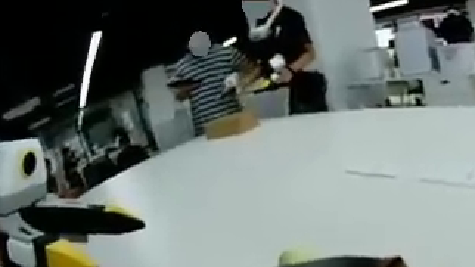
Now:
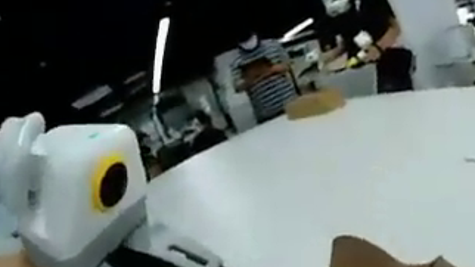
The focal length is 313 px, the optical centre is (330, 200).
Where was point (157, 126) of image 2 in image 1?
[82, 141]
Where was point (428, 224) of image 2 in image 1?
[304, 221]
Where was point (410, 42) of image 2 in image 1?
[325, 64]
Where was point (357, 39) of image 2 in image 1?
[272, 61]
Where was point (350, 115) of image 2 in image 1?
[260, 136]
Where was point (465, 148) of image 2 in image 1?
[347, 163]
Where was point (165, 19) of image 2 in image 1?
[98, 33]
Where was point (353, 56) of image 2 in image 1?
[267, 79]
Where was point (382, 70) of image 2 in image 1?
[295, 92]
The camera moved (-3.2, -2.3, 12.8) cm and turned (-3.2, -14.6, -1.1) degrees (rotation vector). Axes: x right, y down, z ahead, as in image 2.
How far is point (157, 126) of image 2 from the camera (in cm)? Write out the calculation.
Match in image 1: (82, 141)
Lens distortion: too large to triangulate
Depth by eye ~ 474.3 cm
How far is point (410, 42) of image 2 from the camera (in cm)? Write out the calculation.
Match in image 1: (325, 64)
Lens distortion: too large to triangulate
Depth by eye ~ 251.6 cm
